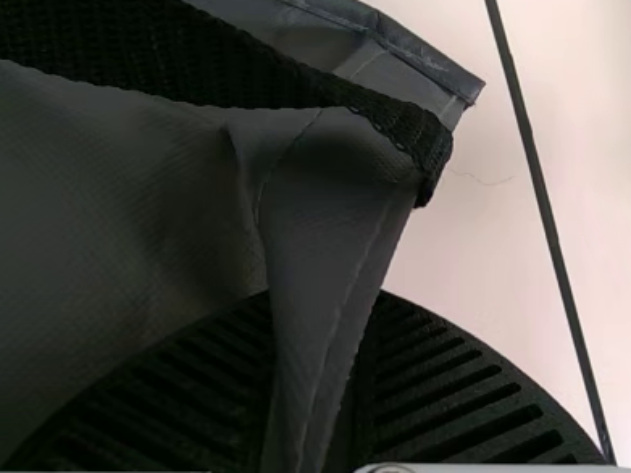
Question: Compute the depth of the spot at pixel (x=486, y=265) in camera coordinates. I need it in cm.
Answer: 47.4 cm

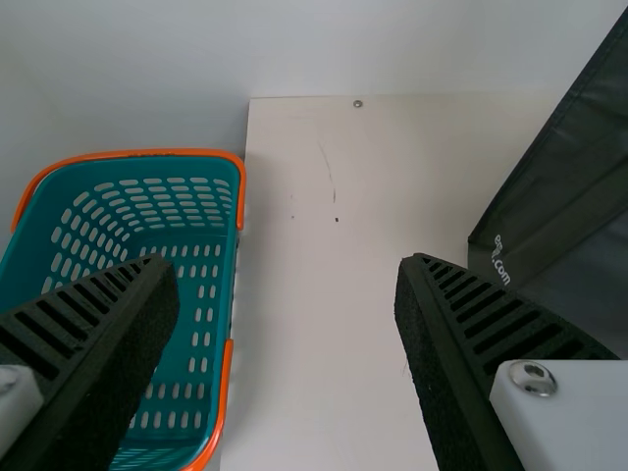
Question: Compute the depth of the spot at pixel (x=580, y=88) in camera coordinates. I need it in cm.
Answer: 26.0 cm

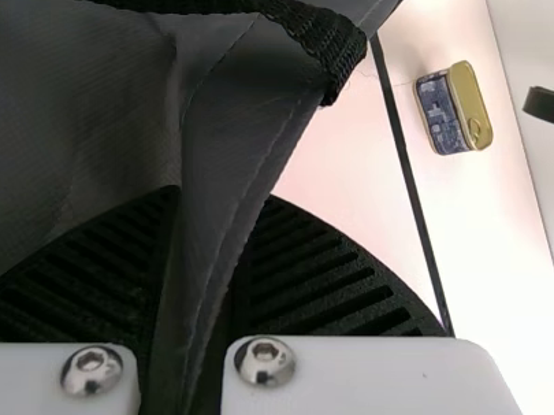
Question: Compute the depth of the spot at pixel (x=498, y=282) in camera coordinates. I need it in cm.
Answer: 65.5 cm

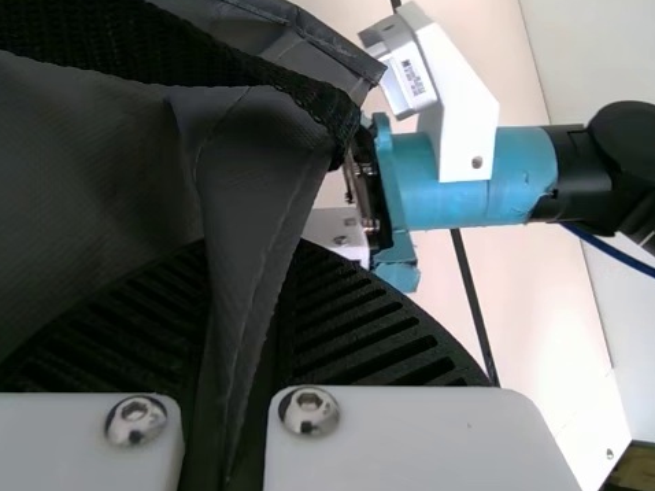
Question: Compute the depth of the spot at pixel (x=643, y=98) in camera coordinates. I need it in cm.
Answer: 66.9 cm

